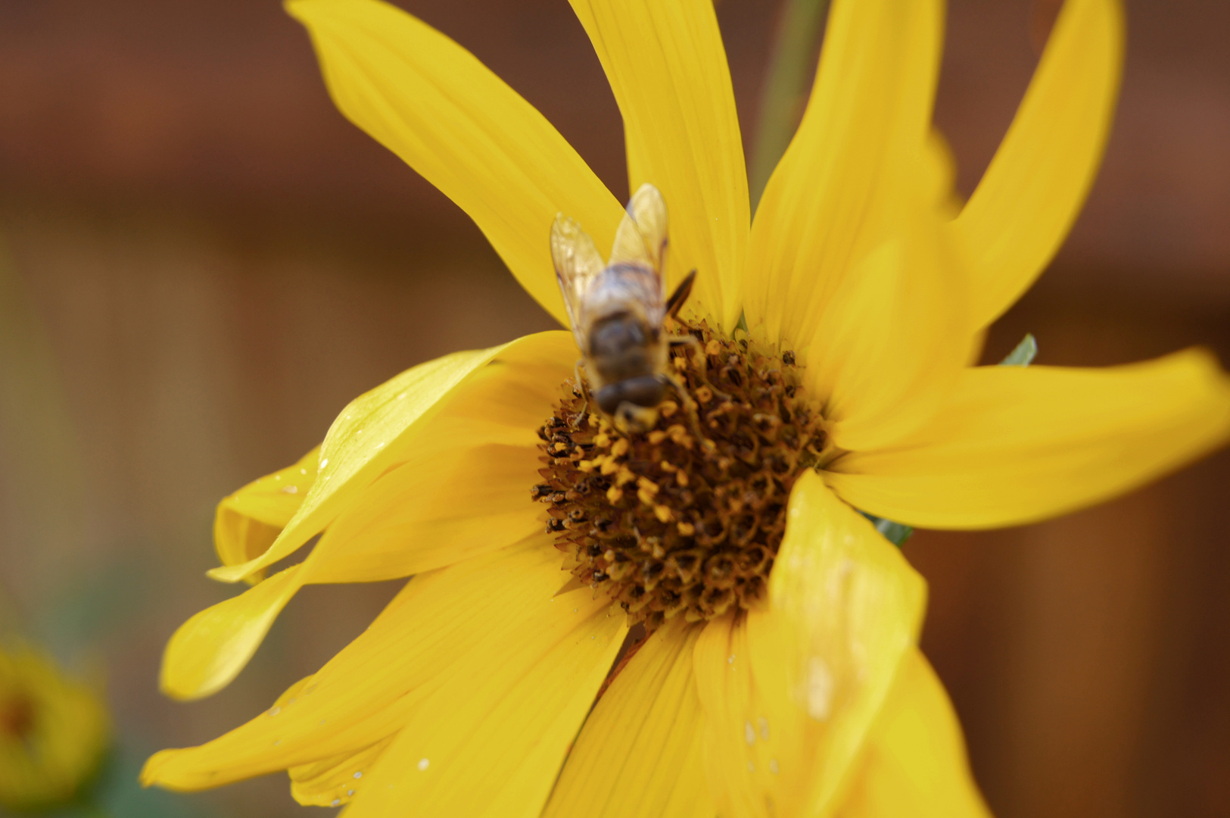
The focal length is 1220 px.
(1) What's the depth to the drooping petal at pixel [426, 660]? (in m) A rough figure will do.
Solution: 0.07 metres.
